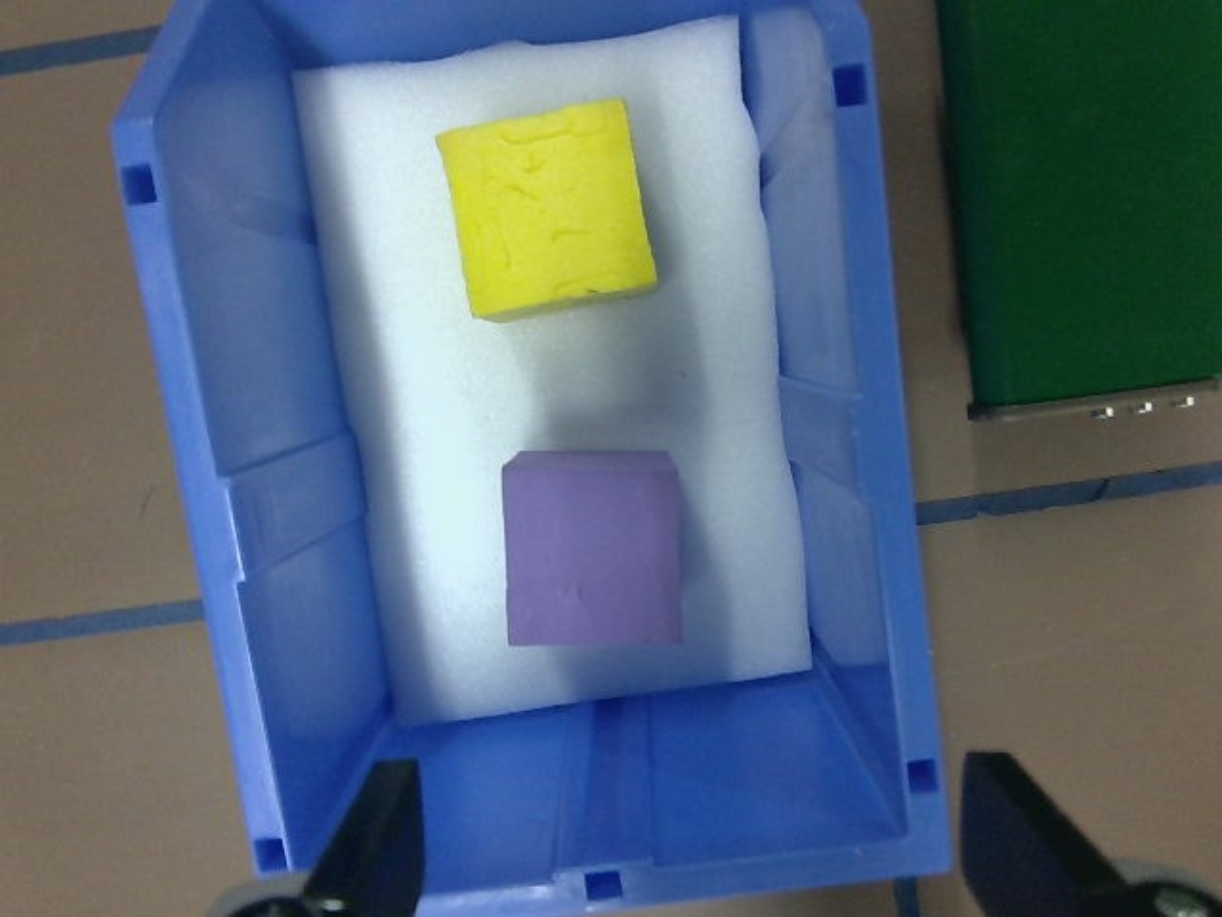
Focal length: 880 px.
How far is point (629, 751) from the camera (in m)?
0.320
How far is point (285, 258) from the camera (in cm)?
31.0
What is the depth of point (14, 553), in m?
0.389
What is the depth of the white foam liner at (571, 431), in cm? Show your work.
Real size ≈ 25.4 cm
Opposite edges: (516, 45), (609, 696)
Size in the image = √((609 − 516)² + (696 − 45)²) = 658 px
Depth = focal length × real size / size in the image = 880 × 25.4 / 658 = 34.0 cm
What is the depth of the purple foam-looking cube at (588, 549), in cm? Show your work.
Real size ≈ 5.7 cm
Opposite edges: (506, 549), (680, 549)
Size in the image = 680 − 506 = 174 px
Depth = focal length × real size / size in the image = 880 × 5.7 / 174 = 28.8 cm
